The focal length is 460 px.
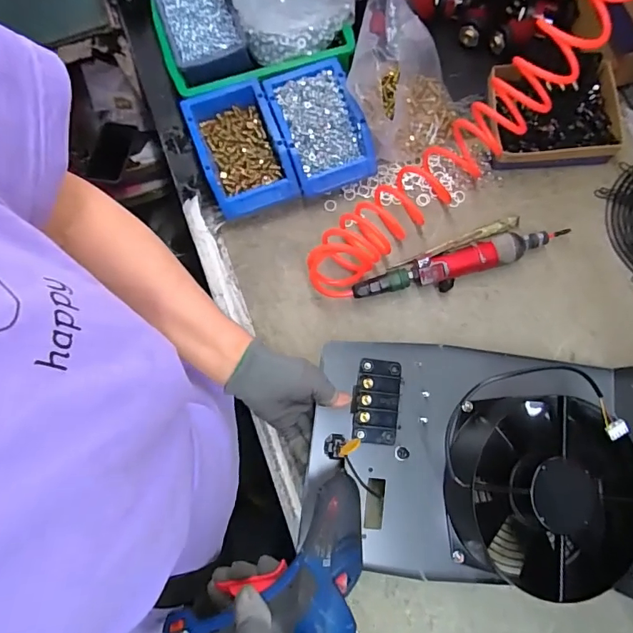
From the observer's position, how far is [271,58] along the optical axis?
63.7 centimetres

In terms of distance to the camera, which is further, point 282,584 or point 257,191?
point 257,191

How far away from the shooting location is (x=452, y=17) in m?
0.69

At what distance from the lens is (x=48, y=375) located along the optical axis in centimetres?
23.5

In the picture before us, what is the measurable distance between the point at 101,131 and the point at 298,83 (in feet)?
2.22

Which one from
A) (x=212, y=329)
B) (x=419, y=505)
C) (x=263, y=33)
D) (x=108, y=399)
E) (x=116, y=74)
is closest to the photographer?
(x=108, y=399)

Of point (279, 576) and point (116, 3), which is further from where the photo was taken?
point (116, 3)

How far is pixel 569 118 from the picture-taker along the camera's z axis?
0.62 meters

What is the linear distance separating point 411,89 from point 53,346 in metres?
0.61

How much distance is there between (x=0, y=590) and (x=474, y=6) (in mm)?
811

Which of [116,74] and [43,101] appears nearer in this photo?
[43,101]

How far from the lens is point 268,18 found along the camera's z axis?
618 mm

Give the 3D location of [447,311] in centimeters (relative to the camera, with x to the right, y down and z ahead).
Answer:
(17.9, -0.7, 60.3)

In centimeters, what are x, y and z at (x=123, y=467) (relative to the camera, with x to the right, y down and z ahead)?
(-10.7, 8.5, 26.5)

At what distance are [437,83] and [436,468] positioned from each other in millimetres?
529

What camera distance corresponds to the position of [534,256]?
602 mm

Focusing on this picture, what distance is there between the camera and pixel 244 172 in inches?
25.56

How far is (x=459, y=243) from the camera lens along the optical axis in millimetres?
595

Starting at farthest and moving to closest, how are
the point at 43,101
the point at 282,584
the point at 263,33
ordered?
the point at 263,33 > the point at 282,584 > the point at 43,101

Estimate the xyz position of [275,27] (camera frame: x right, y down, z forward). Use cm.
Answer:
(-4.9, -37.1, 61.1)

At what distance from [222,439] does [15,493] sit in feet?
0.92

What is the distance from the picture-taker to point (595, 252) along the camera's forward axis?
59.2cm

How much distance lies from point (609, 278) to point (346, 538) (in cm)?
48.4
